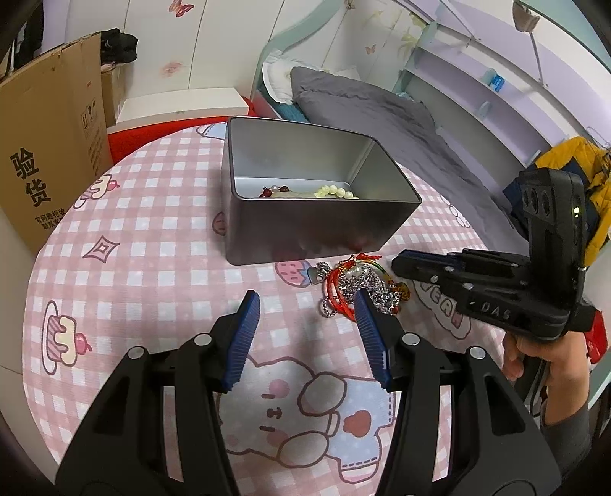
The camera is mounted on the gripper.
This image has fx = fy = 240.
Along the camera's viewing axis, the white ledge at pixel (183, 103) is 86.7 centimeters out.
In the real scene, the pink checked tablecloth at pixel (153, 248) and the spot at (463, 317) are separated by 29.3 centimeters, point to point.
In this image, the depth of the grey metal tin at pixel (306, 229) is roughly 15.3 centimeters.
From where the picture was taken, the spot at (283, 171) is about 22.6 centimeters away.
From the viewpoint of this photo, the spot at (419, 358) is 6.4 centimeters away.
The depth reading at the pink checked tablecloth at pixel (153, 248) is 14.7 centimeters.
